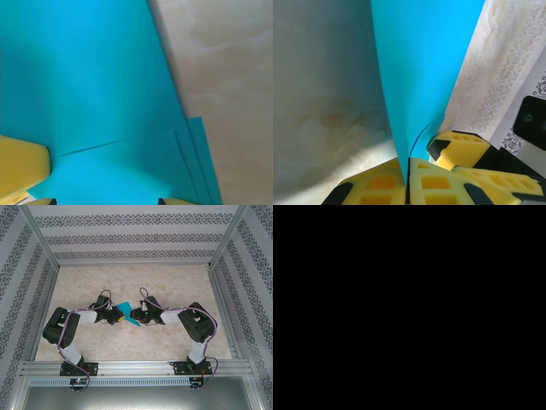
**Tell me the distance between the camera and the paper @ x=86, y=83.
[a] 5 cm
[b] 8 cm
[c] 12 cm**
c

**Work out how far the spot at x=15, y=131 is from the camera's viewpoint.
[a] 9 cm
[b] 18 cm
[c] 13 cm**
b

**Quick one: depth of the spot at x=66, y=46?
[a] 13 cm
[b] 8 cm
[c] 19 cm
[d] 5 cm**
a

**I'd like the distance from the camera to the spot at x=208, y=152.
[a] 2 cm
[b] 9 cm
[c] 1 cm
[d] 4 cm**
b

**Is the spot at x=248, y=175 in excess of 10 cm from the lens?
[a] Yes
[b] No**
b

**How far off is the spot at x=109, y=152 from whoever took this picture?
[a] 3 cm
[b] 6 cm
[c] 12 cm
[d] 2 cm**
c

